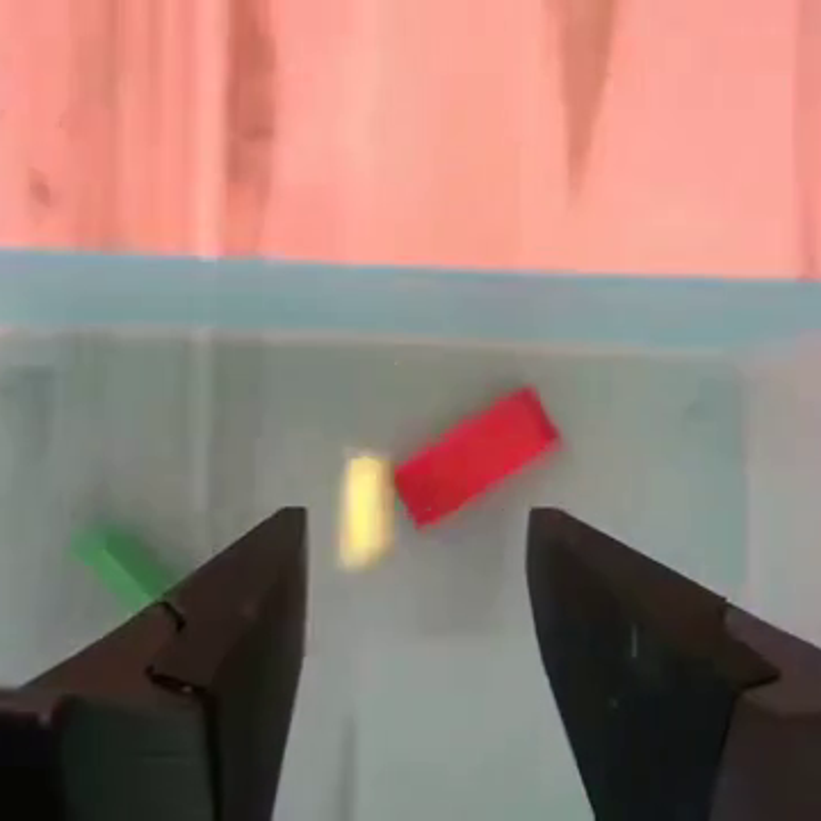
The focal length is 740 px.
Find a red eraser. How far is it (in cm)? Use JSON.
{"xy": [507, 434], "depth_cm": 21.5}
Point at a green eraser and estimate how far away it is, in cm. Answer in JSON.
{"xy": [112, 550], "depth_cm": 20.4}
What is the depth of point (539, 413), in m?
0.216
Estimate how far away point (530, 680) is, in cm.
22.0
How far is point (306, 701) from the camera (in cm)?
21.4
